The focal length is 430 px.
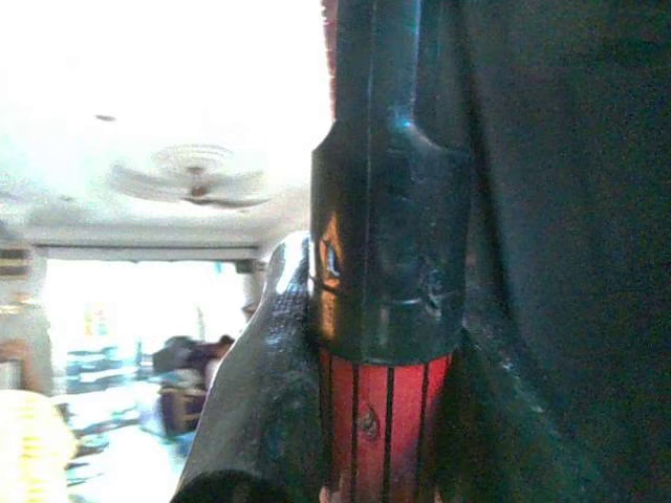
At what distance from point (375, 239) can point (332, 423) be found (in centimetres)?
2.9

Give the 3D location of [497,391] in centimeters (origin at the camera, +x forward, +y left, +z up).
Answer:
(5.7, -2.1, -1.9)

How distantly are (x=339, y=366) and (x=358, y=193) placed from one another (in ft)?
0.081

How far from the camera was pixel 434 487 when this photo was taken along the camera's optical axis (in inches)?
2.74

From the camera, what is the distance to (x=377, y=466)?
0.066 meters

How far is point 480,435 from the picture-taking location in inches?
2.21

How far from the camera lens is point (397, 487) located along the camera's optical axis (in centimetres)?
6.8

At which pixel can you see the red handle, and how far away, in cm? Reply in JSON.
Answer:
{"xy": [382, 423], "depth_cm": 6.3}

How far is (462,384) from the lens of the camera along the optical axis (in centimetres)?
5.9

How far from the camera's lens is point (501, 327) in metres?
0.065

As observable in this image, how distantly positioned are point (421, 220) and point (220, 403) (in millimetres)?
36

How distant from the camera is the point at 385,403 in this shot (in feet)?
0.203

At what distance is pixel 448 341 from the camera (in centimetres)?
6.1

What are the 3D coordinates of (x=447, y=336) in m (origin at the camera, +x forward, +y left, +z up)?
(0.061, -0.016, -0.012)

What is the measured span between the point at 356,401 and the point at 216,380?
0.021 meters
